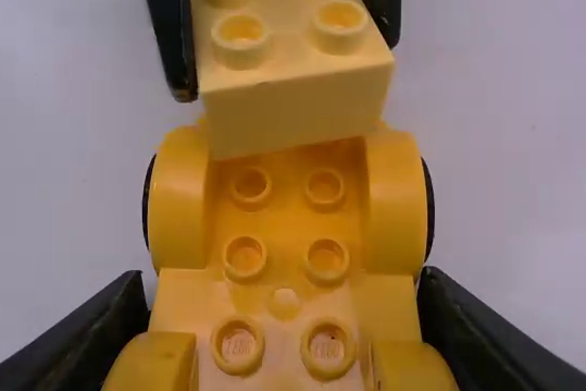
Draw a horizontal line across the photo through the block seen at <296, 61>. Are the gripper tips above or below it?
below

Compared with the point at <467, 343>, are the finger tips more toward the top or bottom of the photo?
top

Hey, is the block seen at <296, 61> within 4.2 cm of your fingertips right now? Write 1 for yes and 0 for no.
0

